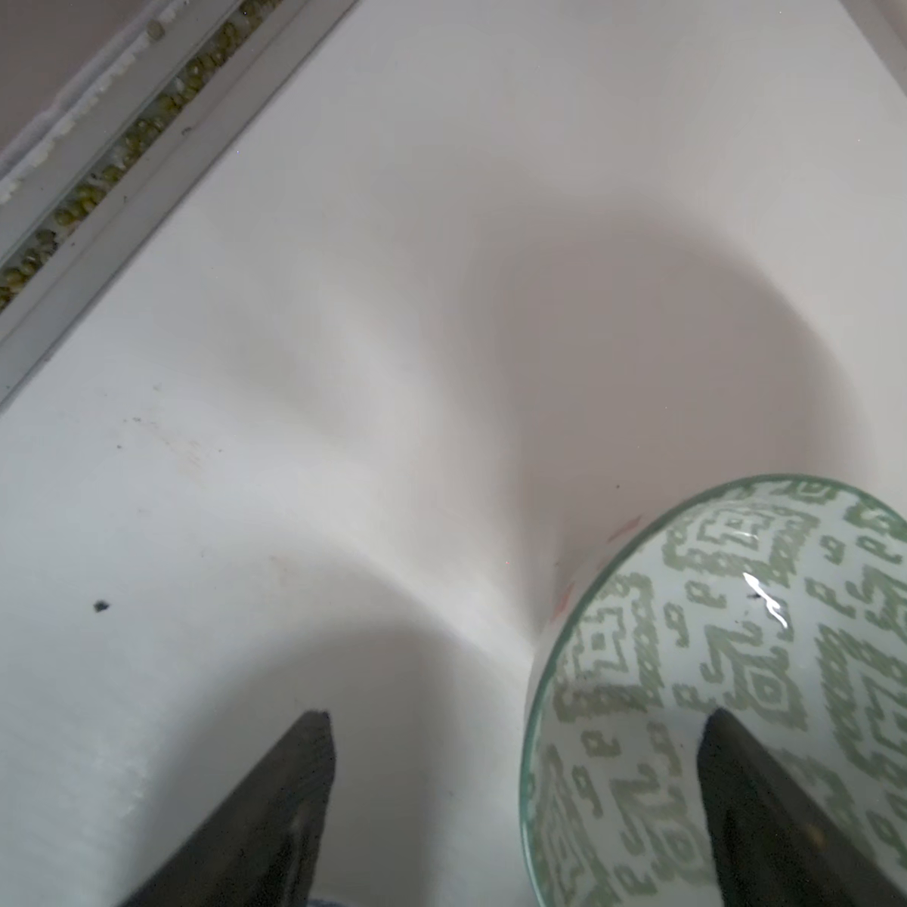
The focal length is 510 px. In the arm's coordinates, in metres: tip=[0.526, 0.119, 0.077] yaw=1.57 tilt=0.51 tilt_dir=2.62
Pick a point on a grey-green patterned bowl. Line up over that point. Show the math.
Grey-green patterned bowl: pixel (775, 606)
Where the gripper would land: (452, 616)
Gap right in the picture ≈ 0.100 m
Gap up in the picture ≈ 0.000 m
Picture right, in the arm's axes = (cos(yaw), sin(yaw)) = (cos(1.57), sin(1.57)) = (0.001, 1.000)
Picture up, in the arm's axes = (-sin(yaw), cos(yaw)) = (-1.000, 0.001)
Move = gap right · picture right + gap up · picture up = 0.100 · (0.001, 1.000) + 0.000 · (-1.000, 0.001) = (0.000, 0.100) m
Target = tip + move = (0.526, 0.119) + (0.000, 0.100) = (0.526, 0.219) m
Distance to move = √(0.000² + 0.100²) = 0.100 m
Lined up to begin with (within 0.02 m)? 0.100 ≥ 0.02, so no
